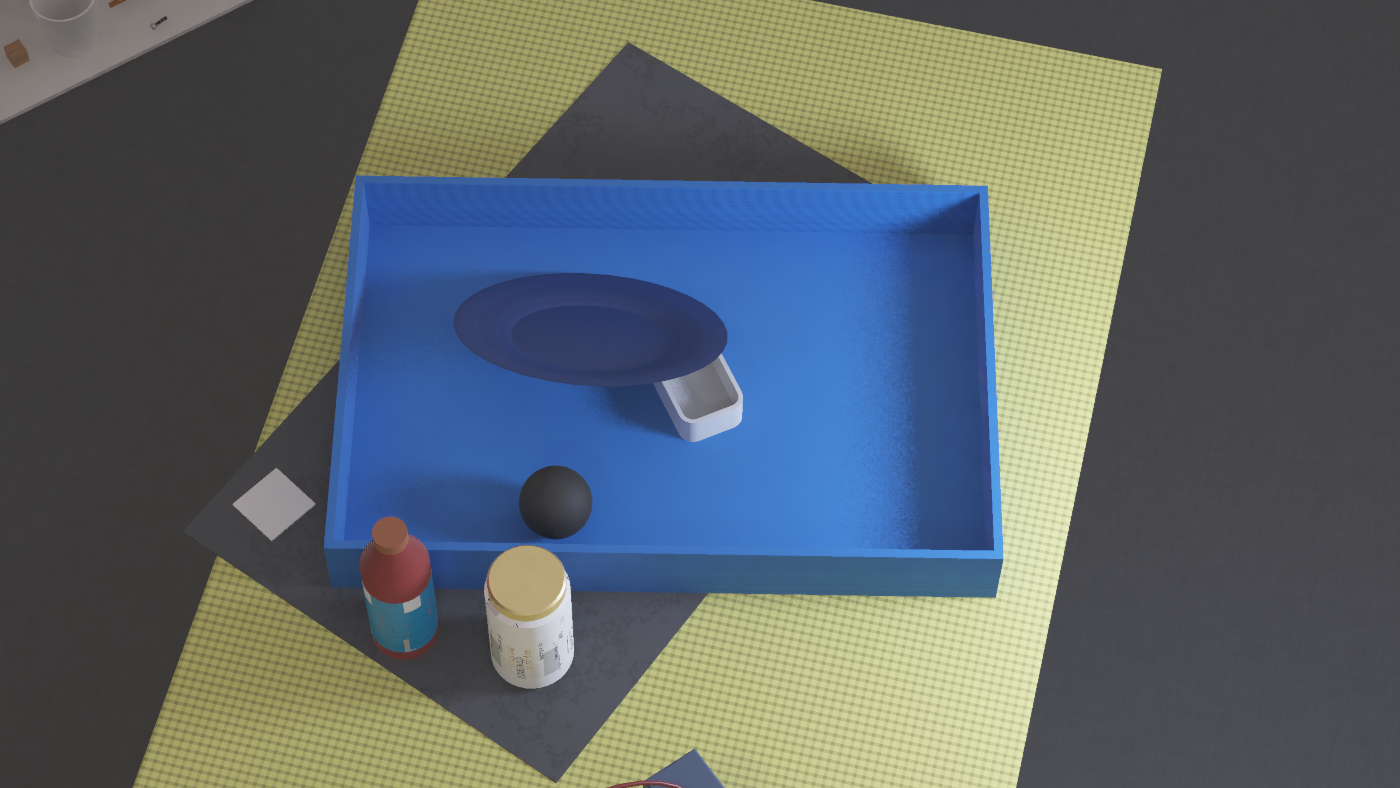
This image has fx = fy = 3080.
1. depth of the tile at (x=274, y=504)
2.83m
2. How far into the scene is the jar at (x=529, y=616), counting from the camera?
2.61m
3. Compared to the spot at (x=302, y=494), how much farther from the lens is the spot at (x=1152, y=579)?
0.85m
